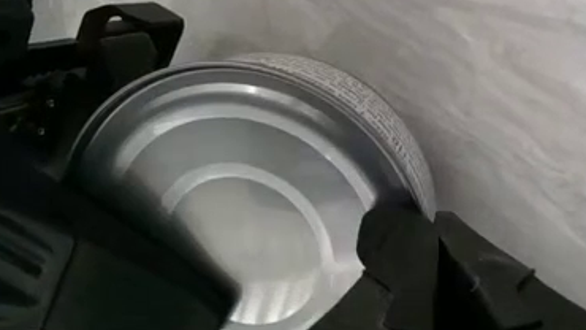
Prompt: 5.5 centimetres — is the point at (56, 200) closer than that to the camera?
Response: Nope.

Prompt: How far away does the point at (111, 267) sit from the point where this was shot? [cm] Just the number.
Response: 12

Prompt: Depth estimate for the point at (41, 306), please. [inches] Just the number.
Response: 5

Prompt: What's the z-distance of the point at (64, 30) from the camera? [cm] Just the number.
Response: 32

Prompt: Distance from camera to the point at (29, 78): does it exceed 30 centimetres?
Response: Nope.

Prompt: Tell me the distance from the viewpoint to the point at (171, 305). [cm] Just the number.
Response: 13

